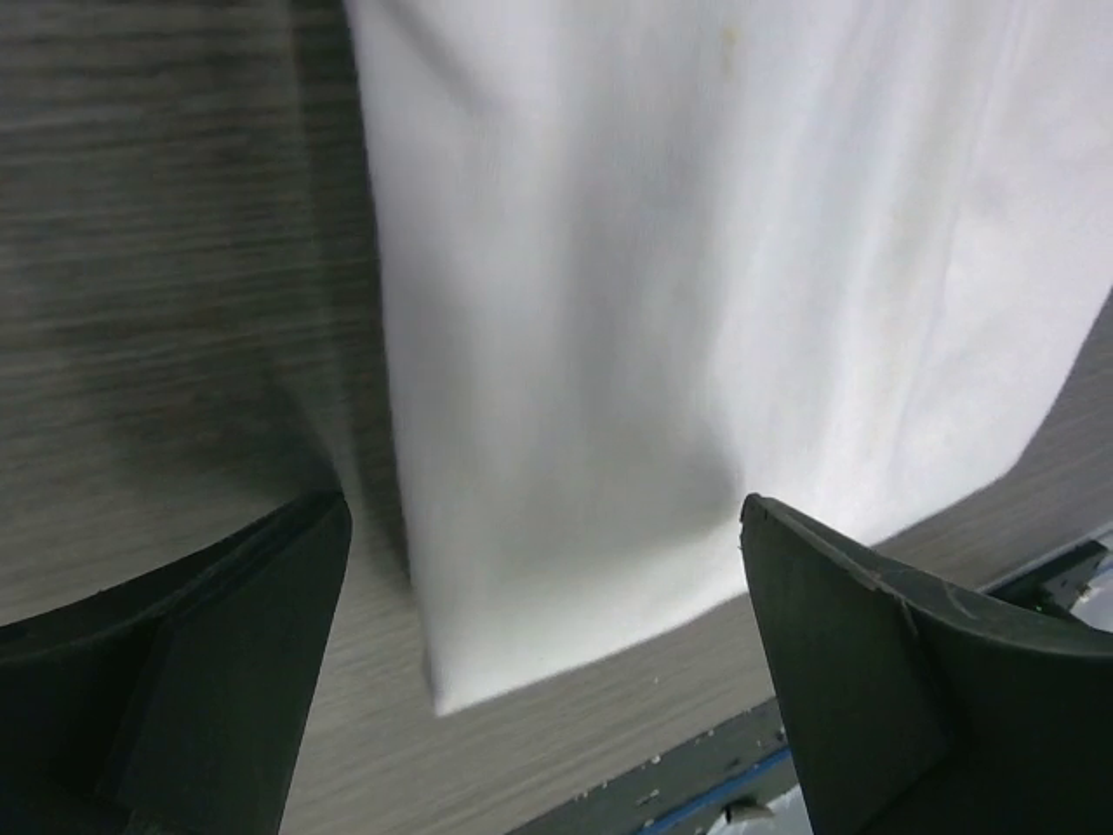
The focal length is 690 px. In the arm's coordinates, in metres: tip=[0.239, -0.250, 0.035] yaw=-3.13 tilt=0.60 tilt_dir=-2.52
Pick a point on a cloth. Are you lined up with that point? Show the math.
Cloth: at (717, 251)
Spot straight below the gripper: (542, 504)
Offset right in the image ≈ 0.036 m
Offset up in the image ≈ 0.053 m
Image right, in the arm's axes = (cos(yaw), sin(yaw)) = (cos(-3.13), sin(-3.13)) = (-1.000, -0.012)
Image up, in the arm's axes = (-sin(yaw), cos(yaw)) = (0.012, -1.000)
Move = offset right × image right + offset up × image up = 0.036 × (-1.000, -0.012) + 0.053 × (0.012, -1.000) = (-0.035, -0.053) m
Goal = tip + move = (0.239, -0.250) + (-0.035, -0.053) = (0.204, -0.303) m
Length of the move = √((-0.035)² + (-0.053)²) = 0.064 m
Lined up (within 0.02 m)? 0.064 ≥ 0.02, so no
